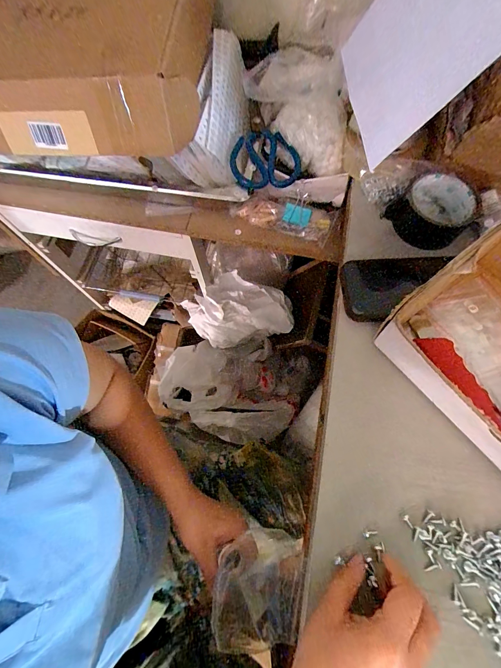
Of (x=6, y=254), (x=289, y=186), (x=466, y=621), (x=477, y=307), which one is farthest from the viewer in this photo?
(x=6, y=254)

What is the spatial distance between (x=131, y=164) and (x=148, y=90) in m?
0.112

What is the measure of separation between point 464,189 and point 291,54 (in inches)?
13.46

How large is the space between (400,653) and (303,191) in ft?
1.726

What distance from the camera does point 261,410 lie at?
68.5 cm

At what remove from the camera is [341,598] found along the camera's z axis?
0.251 meters

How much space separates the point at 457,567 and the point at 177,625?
37.7cm

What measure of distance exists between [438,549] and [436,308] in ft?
0.799

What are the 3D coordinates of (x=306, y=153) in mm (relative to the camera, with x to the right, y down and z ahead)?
(86, -276, 475)

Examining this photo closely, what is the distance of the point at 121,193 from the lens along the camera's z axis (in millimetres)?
539

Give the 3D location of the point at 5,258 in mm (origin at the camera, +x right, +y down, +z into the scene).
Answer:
(-1147, -353, 1450)

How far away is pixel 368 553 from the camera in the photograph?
0.942ft

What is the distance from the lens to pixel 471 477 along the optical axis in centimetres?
31.7

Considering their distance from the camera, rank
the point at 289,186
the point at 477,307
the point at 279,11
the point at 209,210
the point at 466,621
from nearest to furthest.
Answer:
the point at 466,621
the point at 477,307
the point at 289,186
the point at 209,210
the point at 279,11

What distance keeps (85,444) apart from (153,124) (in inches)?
18.78

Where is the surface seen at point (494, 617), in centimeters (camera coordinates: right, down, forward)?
(21.3, 24.8, 27.1)

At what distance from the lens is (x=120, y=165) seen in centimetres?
49.3

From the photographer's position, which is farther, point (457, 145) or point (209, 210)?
point (209, 210)

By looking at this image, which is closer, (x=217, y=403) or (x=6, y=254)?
(x=217, y=403)

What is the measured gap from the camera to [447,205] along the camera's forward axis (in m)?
0.429

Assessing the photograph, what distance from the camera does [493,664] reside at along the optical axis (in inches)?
10.27

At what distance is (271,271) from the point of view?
85.6 centimetres
